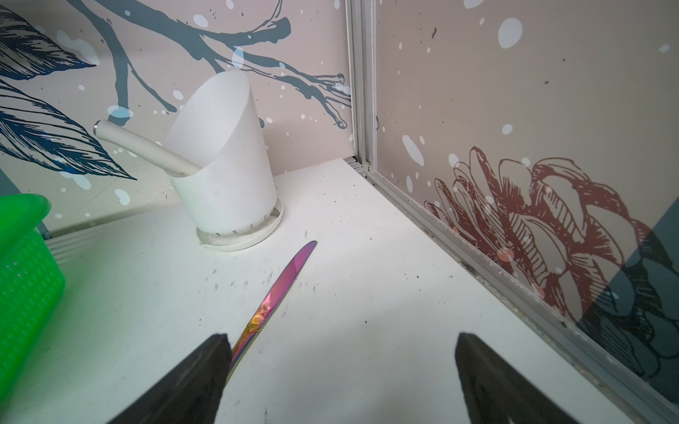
(1) The white holder at [224, 176]: still ahead of the fingertips after they advance 11 in in the direction they face?
Solution: No
(2) Must the jaws be moved left so they line up with the knife at [283, 282]?
Solution: Yes
(3) Along the gripper's axis, how far is the knife at [283, 282] ahead of the jaws, in inches? Leave out the unit.
Solution: 5.4
(4) Robot, how far up or down in your own frame do you need to shift to line up with the white holder at [224, 176], in inches?
Solution: up 0.1
(5) Determine whether the white holder at [224, 176] is positioned to the right of the gripper in the frame.
Solution: No
